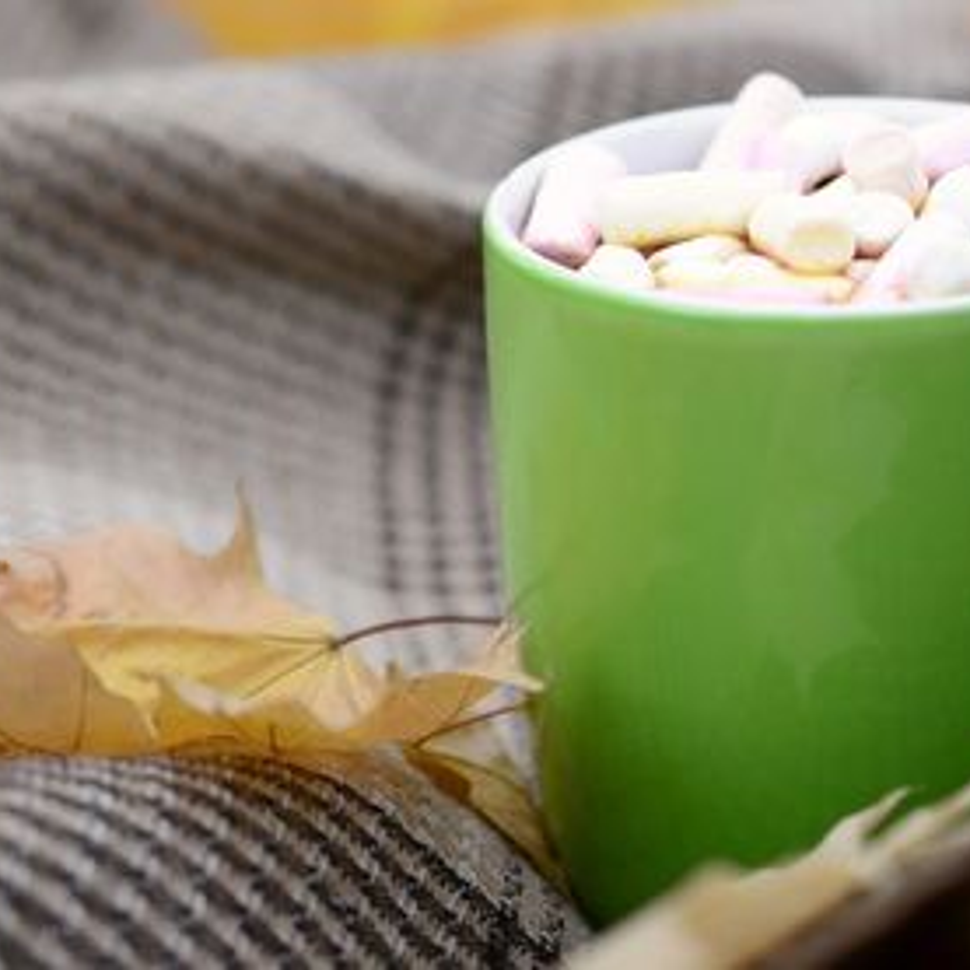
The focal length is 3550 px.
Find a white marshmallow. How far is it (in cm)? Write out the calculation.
Pixel: (681, 204)
Edges: (600, 218), (786, 190)
Span in pixels = sqrt((786 - 600)^2 + (218 - 190)^2) = 188 px
Actual span: about 2.2 cm
Depth = focal length * actual span / span in pixels = 3550 * 2.2 / 188 = 41.5 cm
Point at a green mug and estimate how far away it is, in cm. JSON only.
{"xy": [870, 520], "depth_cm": 40.4}
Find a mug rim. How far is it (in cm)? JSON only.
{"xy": [859, 316], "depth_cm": 39.2}
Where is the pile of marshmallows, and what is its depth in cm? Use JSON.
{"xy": [831, 208], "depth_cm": 41.4}
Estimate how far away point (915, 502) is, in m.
0.40
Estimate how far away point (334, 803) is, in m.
0.42
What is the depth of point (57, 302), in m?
0.57
